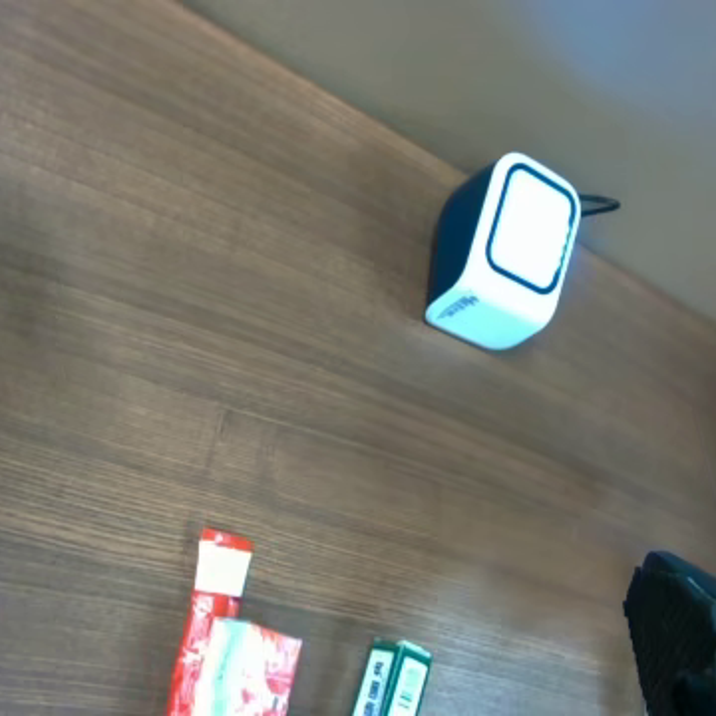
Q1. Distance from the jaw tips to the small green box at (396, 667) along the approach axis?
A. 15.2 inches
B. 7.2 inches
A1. B.

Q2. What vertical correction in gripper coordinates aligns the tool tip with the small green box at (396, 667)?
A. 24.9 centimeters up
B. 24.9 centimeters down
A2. B.

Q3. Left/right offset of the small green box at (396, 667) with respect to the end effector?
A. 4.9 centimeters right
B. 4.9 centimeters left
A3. A.

